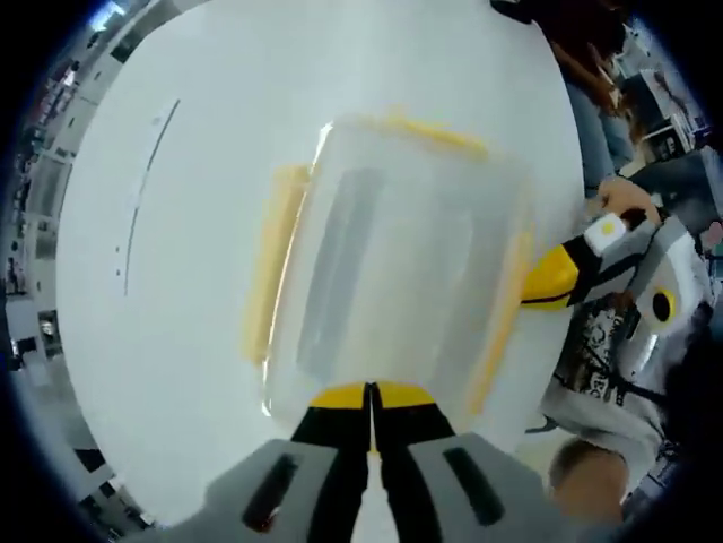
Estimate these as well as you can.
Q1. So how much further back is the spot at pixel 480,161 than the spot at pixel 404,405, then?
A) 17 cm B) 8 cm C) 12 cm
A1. C)

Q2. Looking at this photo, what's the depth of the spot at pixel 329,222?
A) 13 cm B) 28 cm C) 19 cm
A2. C)

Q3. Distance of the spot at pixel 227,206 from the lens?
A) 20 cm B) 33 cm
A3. A)

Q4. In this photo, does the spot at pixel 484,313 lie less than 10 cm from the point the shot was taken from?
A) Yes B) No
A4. B)

